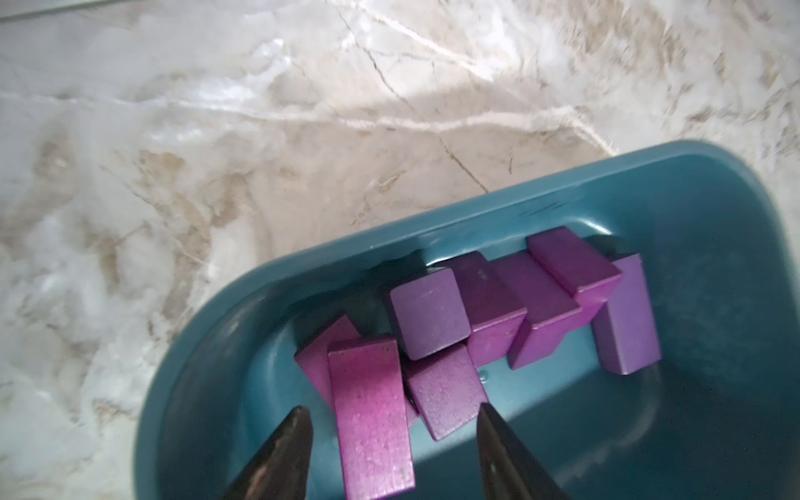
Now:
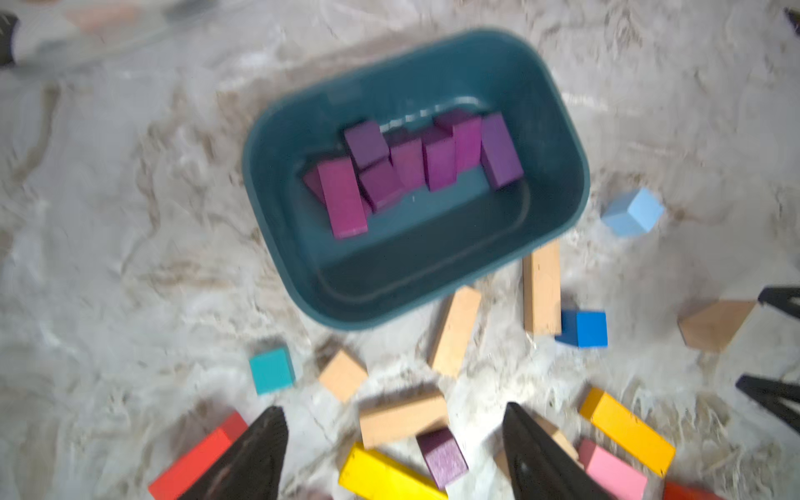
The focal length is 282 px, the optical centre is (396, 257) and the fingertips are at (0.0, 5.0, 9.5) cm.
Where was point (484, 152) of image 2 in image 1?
[607, 316]
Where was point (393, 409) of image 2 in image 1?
out of view
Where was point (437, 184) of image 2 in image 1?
[526, 363]
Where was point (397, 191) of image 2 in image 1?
[473, 405]
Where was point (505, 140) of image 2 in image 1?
[642, 302]
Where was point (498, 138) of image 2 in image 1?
[633, 300]
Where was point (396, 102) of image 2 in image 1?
[477, 230]
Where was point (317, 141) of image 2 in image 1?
[330, 278]
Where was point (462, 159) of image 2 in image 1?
[571, 326]
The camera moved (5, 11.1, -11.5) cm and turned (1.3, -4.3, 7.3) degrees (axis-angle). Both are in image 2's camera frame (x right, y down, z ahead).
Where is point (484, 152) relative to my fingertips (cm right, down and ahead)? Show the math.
In image 1: (607, 316)
Lens distortion: small
With the camera's turn undone = (607, 316) rotated by (-1.3, 4.3, -7.3) degrees = (650, 296)
Disparity in x = 650 − 484 = 166 px
Pixels from centre = 650 − 396 = 254 px
Depth = (focal length × move right − pixels from centre × move ahead) ÷ disparity = (282 × 5 − 254 × (-11.5)) ÷ 166 = (1410 − (-2921)) ÷ 166 = 4331 ÷ 166 = 26.1 cm
Right of the camera ≈ 8.2 cm
Down from the camera ≈ -9.1 cm
Offset = (right, down, depth) − fingertips = (8.2, -9.1, 26.1) − (0.0, 5.0, 9.5) = (8.2, -14.1, 16.6) cm
Between the fingers? no
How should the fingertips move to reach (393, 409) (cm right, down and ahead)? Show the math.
In image 1: out of view, so can't triangulate
Estimated depth ≈ 23.4 cm
Right of the camera ≈ -0.2 cm
Down from the camera ≈ 11.8 cm
Offset = (right, down, depth) − fingertips = (-0.2, 11.8, 23.4) − (0.0, 5.0, 9.5) = (-0.2, 6.8, 13.9) cm
Between the fingers? no
